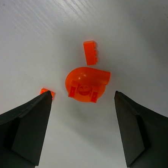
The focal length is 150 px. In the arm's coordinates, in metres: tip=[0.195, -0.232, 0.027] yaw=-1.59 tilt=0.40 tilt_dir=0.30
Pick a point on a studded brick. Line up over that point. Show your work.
Studded brick: pixel (90, 52)
Where the gripper would land: (84, 87)
Error right in the image ≈ 0.006 m
Error up in the image ≈ 0.037 m
Image right, in the arm's axes = (cos(yaw), sin(yaw)) = (cos(-1.59), sin(-1.59)) = (-0.019, -1.000)
Image up, in the arm's axes = (-sin(yaw), cos(yaw)) = (1.000, -0.019)
Move = error right × image right + error up × image up = 0.006 × (-0.019, -1.000) + 0.037 × (1.000, -0.019) = (0.037, -0.007) m
New position = tip + move = (0.195, -0.232) + (0.037, -0.007) = (0.232, -0.239) m
Length of the move = √(0.037² + (-0.007)²) = 0.038 m
Lined up before moving (within 0.02 m)? 0.038 ≥ 0.02, so no
